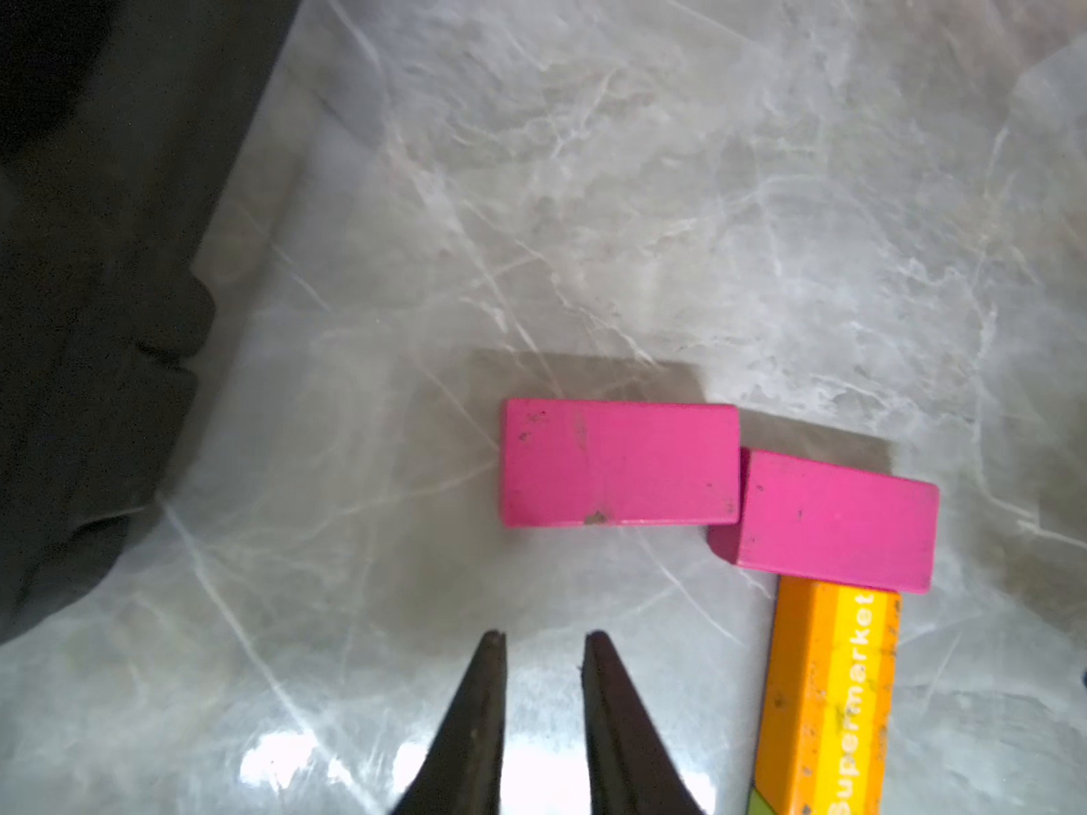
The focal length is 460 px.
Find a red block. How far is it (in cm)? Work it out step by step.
Position in the image: (602, 462)
Endpoints: (502, 463), (738, 463)
Size in the image = 738 - 502 = 236 px
Actual size: about 6.0 cm
Depth = focal length * actual size / size in the image = 460 * 6.0 / 236 = 11.7 cm
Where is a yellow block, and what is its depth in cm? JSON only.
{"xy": [819, 771], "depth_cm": 11.8}
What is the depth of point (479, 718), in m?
0.07
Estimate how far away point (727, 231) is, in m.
0.14
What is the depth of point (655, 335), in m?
0.13
